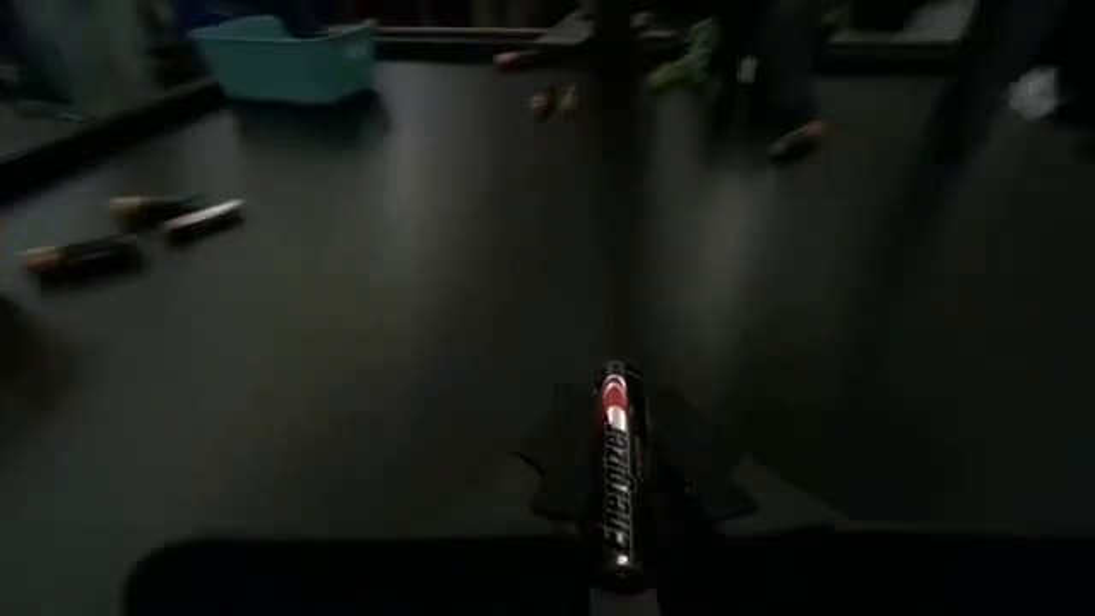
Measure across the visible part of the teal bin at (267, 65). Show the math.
Actual size: about 15.2 cm
Edge pixels: (203, 54), (372, 65)
Size in pixels = sqrt((372 - 203)^2 + (65 - 54)^2) = 169 px
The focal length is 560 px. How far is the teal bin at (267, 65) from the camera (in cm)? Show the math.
Depth = focal length * actual size / size in pixels = 560 * 15.2 / 169 = 50.4 cm
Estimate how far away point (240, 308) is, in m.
0.263
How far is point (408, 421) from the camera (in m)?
0.202
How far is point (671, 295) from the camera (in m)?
0.259
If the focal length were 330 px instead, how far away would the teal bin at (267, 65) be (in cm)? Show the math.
Depth = focal length * actual size / size in pixels = 330 * 15.2 / 169 = 29.7 cm
